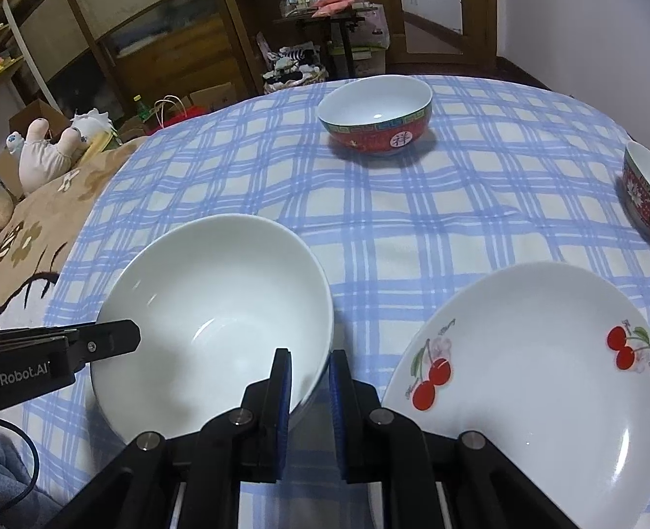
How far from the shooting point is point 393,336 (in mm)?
170

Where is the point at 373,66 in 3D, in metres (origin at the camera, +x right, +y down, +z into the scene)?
(0.263, -1.027, 1.309)

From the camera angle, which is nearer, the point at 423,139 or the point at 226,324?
the point at 226,324

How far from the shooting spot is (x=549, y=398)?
121 millimetres

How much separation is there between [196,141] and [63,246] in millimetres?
252

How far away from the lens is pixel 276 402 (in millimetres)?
84

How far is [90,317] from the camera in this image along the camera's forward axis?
0.708ft

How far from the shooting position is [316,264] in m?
0.136

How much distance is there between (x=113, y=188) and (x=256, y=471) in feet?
1.448

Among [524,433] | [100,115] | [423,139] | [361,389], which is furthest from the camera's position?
[100,115]

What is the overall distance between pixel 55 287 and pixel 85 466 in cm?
23.0

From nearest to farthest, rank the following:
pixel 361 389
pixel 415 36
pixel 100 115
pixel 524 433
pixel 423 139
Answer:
pixel 361 389 < pixel 524 433 < pixel 423 139 < pixel 100 115 < pixel 415 36

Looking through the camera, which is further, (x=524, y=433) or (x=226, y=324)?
(x=226, y=324)

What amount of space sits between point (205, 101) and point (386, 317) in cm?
125.6

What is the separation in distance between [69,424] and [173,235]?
0.666 ft

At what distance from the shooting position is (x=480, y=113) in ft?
0.958

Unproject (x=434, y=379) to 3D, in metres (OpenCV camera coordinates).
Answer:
(0.054, 0.056, 0.134)

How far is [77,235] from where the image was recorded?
0.318m

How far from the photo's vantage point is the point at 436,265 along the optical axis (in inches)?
7.29

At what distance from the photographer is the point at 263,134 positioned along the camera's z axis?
1.096ft

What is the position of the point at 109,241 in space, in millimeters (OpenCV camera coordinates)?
(-247, -31, 281)

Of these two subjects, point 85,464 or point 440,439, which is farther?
point 85,464

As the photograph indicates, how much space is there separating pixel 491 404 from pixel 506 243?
0.108m
